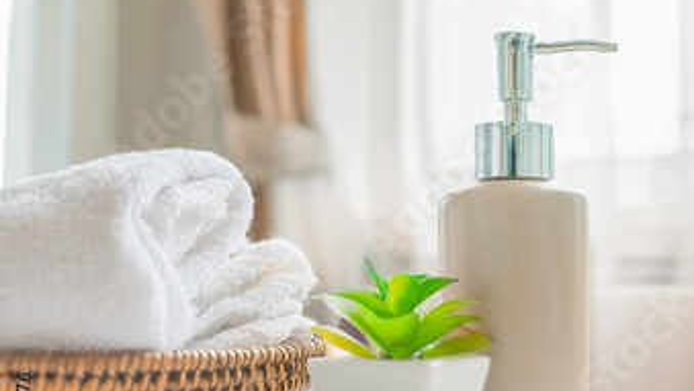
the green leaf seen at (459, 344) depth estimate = 68 cm.
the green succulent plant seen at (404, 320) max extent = 7 cm.
